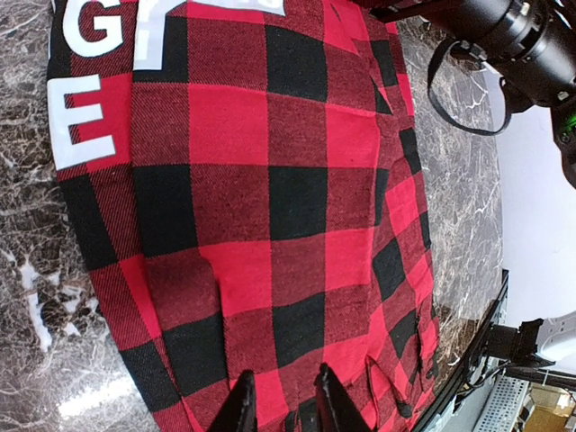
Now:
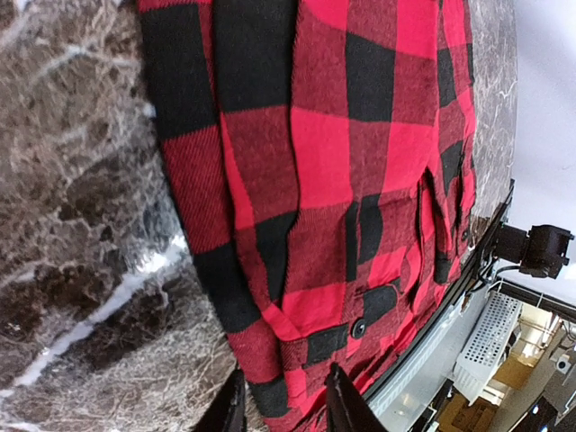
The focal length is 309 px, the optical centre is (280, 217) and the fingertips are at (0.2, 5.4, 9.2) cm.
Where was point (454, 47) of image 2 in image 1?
[402, 231]
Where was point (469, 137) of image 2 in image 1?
[424, 300]
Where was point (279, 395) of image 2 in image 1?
out of view
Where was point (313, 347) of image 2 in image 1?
out of view
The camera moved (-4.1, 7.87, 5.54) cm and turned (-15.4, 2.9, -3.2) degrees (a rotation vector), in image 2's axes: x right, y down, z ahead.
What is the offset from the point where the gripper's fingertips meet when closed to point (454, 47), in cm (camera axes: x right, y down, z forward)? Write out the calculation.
Same point in image 1: (402, 231)
Lens distortion: too large to triangulate
Depth by eye ≈ 18.0 cm
Right of the camera ≈ 12.9 cm
Down from the camera ≈ -12.6 cm
From the fingertips = (right, down, depth) − fingertips = (12.9, -12.6, 18.0) − (0.2, 5.4, 9.2) = (12.7, -18.0, 8.8) cm
Between the fingers? no
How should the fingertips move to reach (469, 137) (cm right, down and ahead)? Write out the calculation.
Same point in image 1: (424, 300)
Lens distortion: too large to triangulate
Depth by eye ≈ 21.8 cm
Right of the camera ≈ 15.7 cm
Down from the camera ≈ -6.6 cm
From the fingertips = (right, down, depth) − fingertips = (15.7, -6.6, 21.8) − (0.2, 5.4, 9.2) = (15.5, -12.0, 12.6) cm
Between the fingers? no
